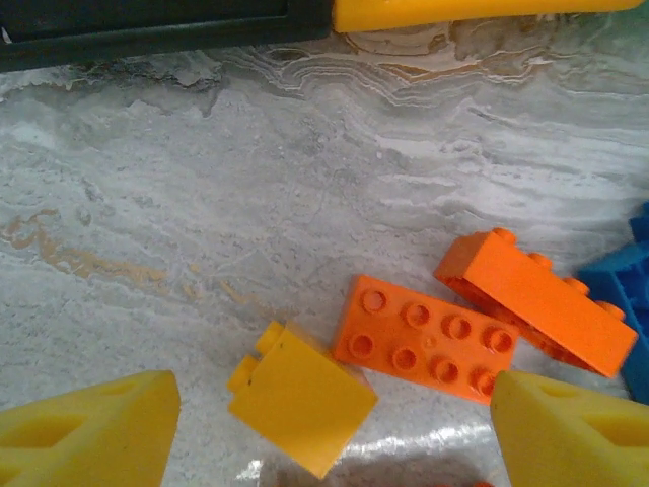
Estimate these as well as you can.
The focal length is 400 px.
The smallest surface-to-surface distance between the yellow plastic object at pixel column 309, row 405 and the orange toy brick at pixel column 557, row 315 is 5 centimeters.
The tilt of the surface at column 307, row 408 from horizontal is 1 degree.
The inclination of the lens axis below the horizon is 85 degrees.
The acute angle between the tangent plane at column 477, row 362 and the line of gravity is 88 degrees.
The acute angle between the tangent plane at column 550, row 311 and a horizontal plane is 2 degrees.
